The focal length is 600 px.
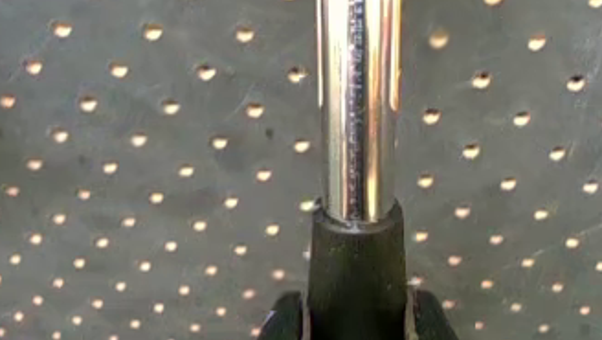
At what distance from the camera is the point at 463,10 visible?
0.143m

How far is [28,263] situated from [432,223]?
0.160 m

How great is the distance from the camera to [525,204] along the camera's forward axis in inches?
7.32

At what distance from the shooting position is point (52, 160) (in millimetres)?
206

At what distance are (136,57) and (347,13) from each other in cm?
11.4

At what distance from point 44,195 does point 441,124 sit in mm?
140

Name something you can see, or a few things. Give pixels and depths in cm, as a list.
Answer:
- hammer (358, 22): 7.0 cm

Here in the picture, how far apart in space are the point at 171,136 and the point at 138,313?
10.4 centimetres

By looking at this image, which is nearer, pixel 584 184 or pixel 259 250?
pixel 584 184

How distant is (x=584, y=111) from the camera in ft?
0.517

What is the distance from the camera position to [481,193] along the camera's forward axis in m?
0.185

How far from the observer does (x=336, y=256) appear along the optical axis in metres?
0.085

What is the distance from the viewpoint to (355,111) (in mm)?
75

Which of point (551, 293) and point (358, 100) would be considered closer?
point (358, 100)

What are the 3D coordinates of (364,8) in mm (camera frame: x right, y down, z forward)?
(8, -19, 69)

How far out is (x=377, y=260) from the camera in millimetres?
85

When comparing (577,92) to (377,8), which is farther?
(577,92)

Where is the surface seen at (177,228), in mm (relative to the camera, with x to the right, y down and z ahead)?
(-43, 20, 221)
